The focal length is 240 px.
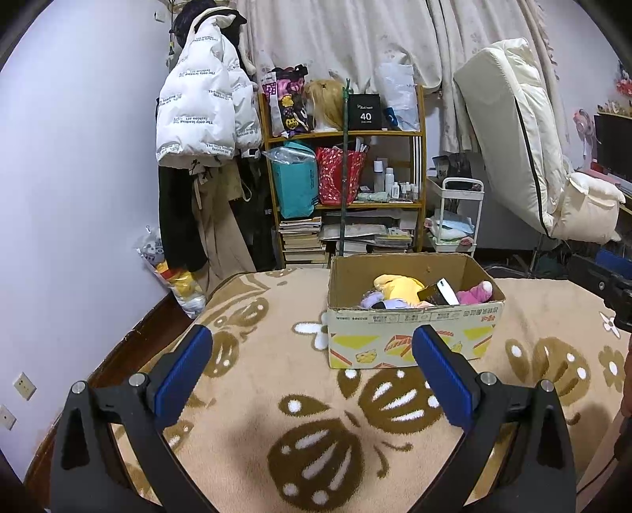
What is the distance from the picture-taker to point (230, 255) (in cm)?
110.3

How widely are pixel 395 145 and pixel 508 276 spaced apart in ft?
3.106

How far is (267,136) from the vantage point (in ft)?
3.100

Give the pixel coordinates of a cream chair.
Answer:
(533, 158)

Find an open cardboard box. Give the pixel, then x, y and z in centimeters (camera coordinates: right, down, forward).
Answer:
[407,334], at (11.5, 9.4, 27.2)

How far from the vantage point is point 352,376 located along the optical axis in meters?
0.302

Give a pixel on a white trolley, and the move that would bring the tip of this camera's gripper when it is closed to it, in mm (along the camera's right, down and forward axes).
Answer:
[458, 213], offset (743, -256, 934)

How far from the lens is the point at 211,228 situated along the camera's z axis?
3.363 ft

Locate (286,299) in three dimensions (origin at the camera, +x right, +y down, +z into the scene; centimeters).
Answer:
(-5.3, 8.5, 48.3)

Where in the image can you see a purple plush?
[376,298]

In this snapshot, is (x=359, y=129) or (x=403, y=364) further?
(x=359, y=129)

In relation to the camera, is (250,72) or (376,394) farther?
(250,72)

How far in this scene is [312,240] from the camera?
112.6 cm

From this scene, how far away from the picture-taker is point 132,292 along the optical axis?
0.903 metres

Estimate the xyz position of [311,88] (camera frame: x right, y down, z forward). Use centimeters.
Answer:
(-0.3, -74.7, 88.8)

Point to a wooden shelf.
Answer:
(372, 205)

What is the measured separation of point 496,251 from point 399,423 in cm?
150.6

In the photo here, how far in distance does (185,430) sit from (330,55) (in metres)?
1.428

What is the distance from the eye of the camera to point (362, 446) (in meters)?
0.213

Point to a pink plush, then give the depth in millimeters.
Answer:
(476,292), 288 millimeters

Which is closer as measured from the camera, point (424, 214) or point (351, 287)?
point (351, 287)

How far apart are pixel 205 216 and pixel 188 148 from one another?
0.404 metres

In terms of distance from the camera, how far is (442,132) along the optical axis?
103.5 cm
